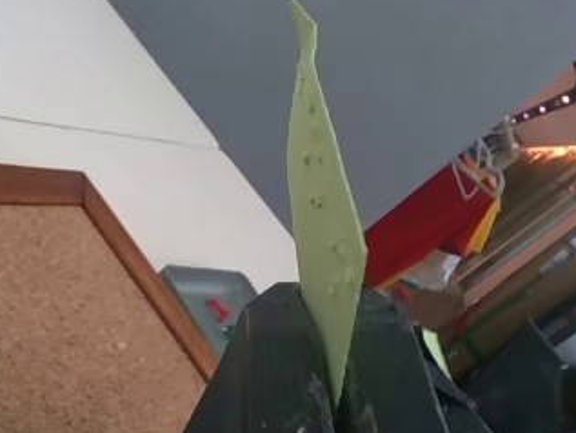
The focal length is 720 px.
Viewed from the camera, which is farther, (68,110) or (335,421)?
(68,110)

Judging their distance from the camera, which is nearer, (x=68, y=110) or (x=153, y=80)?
(x=68, y=110)

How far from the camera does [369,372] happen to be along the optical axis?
6.7 centimetres

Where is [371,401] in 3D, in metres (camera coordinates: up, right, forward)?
(-0.017, 0.007, 0.064)

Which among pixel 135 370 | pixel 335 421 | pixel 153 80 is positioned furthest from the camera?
pixel 153 80

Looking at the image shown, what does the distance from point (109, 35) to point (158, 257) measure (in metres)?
0.281

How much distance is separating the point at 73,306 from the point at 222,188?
0.984ft

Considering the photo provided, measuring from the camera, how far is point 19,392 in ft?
0.595

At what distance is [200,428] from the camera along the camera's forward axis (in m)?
0.065

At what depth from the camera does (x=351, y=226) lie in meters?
0.074

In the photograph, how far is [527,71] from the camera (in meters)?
0.800

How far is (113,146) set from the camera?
0.403 meters

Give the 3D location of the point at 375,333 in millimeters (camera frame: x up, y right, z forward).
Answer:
(-12, 9, 71)

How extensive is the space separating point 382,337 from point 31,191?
0.215 m

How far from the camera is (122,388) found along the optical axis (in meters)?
0.221

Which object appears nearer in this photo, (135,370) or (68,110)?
(135,370)

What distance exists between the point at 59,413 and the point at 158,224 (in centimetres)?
19.5

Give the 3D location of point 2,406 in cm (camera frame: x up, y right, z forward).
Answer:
(-4.8, -7.2, 17.3)

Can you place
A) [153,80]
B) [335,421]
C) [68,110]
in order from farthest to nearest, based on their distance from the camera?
1. [153,80]
2. [68,110]
3. [335,421]

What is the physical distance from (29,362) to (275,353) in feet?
0.477

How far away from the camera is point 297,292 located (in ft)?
0.264

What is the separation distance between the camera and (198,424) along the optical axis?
66 millimetres
